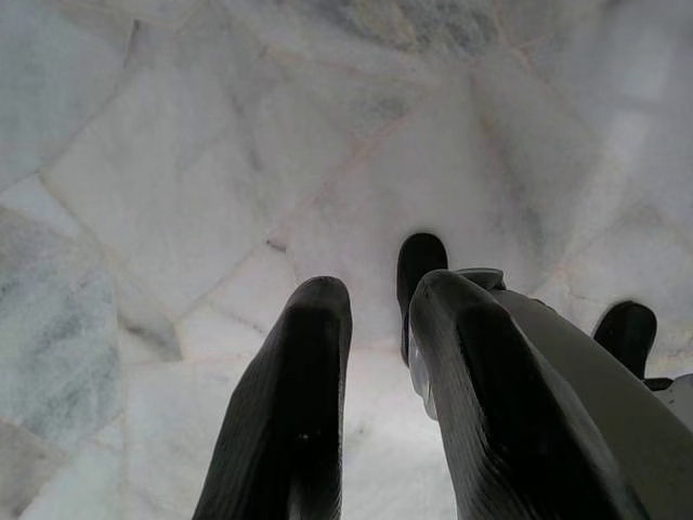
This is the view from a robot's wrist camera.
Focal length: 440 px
Is it more than 120 centimeters from the camera to point x=630, y=327? (yes/no) -> No.
Along the viewing direction, how far away is point x=543, y=218? -> 63.5 centimeters.
So how far away from us is point x=174, y=502 in this picture? -> 70.7 centimeters.
